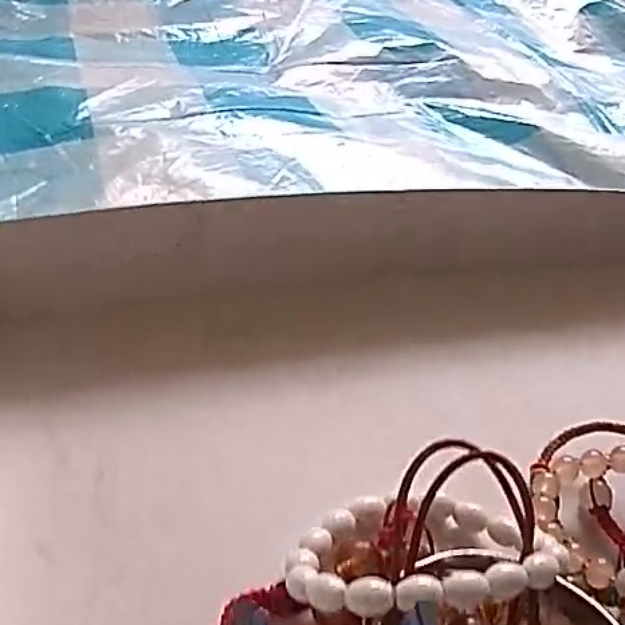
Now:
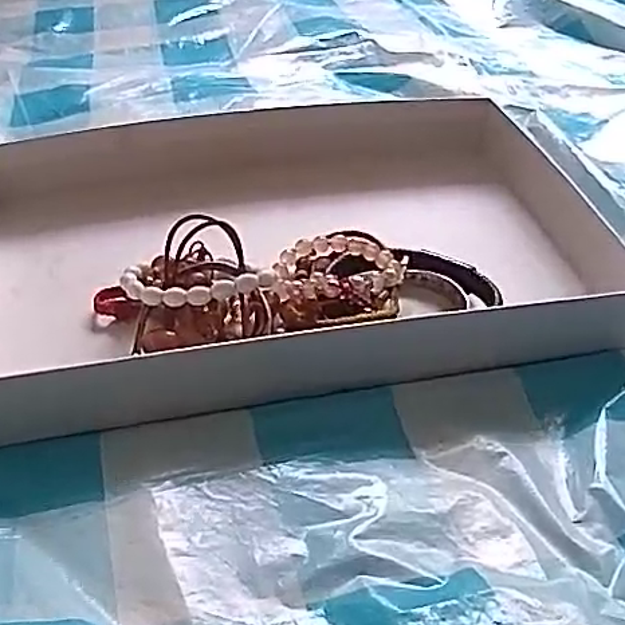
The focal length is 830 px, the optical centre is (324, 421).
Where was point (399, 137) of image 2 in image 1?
[587, 243]
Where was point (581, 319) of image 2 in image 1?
out of view
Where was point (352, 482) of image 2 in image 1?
out of view
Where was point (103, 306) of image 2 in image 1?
[227, 602]
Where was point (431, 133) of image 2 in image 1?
out of view
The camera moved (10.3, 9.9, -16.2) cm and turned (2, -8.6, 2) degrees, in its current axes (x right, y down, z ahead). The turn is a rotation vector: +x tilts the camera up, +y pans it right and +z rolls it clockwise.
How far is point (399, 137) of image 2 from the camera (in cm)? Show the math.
Same point in image 1: (587, 243)
Lens distortion: too large to triangulate
Depth ≈ 45.5 cm
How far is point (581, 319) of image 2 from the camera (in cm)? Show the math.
Same point in image 1: out of view, so can't triangulate
Depth ≈ 34.0 cm
